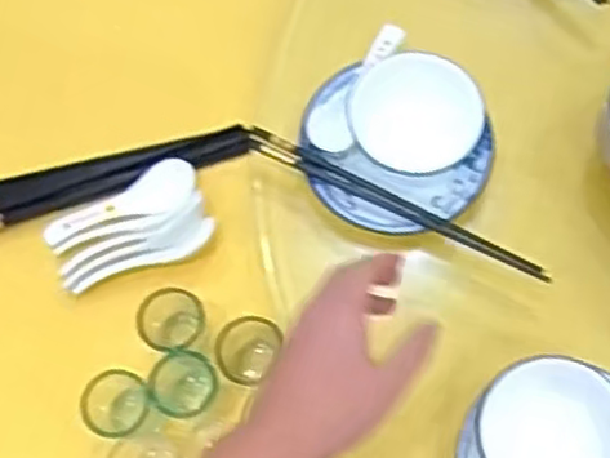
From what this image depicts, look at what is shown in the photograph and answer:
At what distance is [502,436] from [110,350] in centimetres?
32.8

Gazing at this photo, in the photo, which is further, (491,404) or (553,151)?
(553,151)

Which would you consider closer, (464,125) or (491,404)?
(491,404)

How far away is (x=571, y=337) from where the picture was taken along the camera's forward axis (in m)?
0.772

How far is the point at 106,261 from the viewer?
0.780 metres

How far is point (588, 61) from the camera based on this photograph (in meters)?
0.826

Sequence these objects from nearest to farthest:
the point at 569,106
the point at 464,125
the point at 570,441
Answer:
the point at 570,441, the point at 464,125, the point at 569,106

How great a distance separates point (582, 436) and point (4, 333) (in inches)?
18.73

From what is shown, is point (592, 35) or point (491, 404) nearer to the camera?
point (491, 404)

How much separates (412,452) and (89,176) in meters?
0.373

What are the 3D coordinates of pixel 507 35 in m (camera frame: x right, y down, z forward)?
(0.192, -0.183, 0.842)

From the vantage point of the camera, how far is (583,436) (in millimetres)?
632

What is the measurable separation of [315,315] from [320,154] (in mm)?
245

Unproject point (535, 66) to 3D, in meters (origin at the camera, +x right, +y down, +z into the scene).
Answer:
(0.216, -0.152, 0.828)

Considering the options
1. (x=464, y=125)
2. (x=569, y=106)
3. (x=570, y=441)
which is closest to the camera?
(x=570, y=441)

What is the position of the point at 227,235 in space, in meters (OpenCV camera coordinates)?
(-0.067, 0.006, 0.787)

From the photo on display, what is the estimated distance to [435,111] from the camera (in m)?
0.732

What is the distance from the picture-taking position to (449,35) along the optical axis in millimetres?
844

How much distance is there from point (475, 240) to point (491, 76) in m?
0.185

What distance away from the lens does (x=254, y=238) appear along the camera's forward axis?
2.571 ft

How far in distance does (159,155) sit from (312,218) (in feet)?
0.481

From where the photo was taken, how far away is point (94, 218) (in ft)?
2.601

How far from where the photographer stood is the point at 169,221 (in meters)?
0.776
